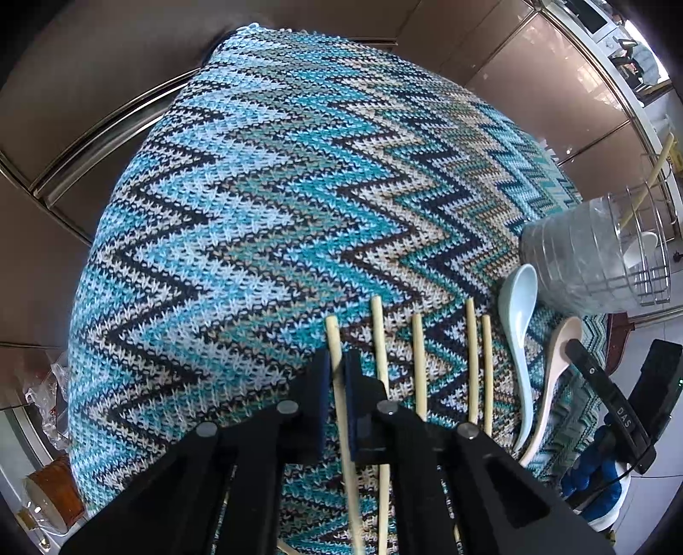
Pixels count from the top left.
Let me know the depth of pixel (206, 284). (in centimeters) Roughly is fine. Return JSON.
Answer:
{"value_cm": 11}
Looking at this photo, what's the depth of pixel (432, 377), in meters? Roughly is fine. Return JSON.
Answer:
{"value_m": 0.14}
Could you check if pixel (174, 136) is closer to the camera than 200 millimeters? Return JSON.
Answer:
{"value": true}
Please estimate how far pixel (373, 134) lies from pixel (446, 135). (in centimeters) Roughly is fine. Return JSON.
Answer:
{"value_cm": 8}
